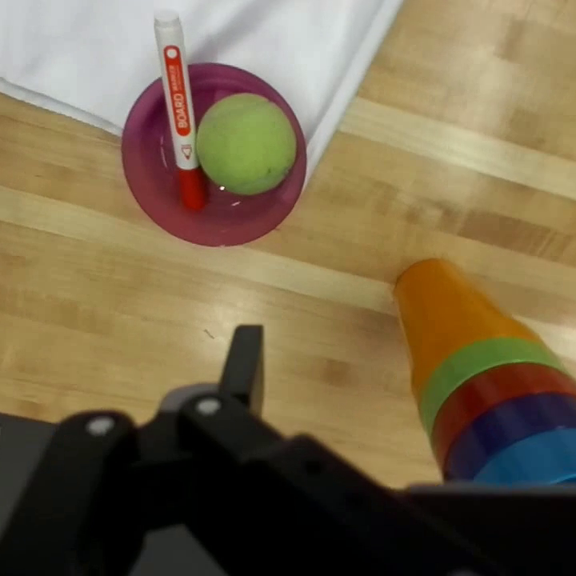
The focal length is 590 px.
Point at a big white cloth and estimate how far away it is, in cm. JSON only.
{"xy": [62, 53], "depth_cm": 38.9}
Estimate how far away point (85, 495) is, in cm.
9.1
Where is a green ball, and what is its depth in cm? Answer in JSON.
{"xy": [246, 145], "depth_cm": 35.6}
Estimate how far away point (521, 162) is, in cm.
43.7
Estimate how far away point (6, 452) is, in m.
1.61
